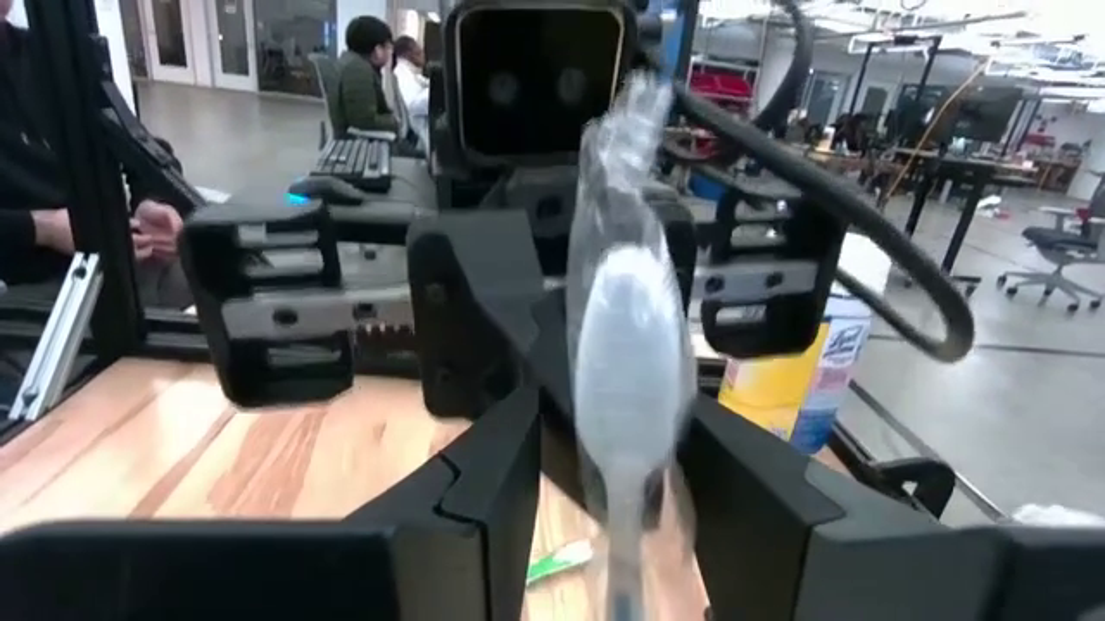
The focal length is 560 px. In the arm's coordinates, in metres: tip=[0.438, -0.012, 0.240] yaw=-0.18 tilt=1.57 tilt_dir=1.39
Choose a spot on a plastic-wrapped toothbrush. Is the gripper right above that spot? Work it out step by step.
Plastic-wrapped toothbrush: at (627, 371)
Spot straight below the gripper: below the picture
Offset right in the picture ≈ -0.002 m
Offset up in the picture ≈ -0.019 m, after correcting for the viewing angle (in raw pixels, the point is above the landing spot)
Picture right, in the arm's axes = (cos(yaw), sin(yaw)) = (cos(-0.18), sin(-0.18)) = (0.984, -0.179)
Picture up, in the arm's axes = (-sin(yaw), cos(yaw)) = (0.179, 0.984)
Move = offset right · picture right + offset up · picture up = -0.002 · (0.984, -0.179) + (-0.019) · (0.179, 0.984) = (-0.005, -0.018) m
Goal = tip + move = (0.438, -0.012) + (-0.005, -0.018) = (0.433, -0.030) m
Distance to move = √((-0.005)² + (-0.018)²) = 0.019 m
Lined up (within 0.02 m)? 0.019 < 0.02, so yes
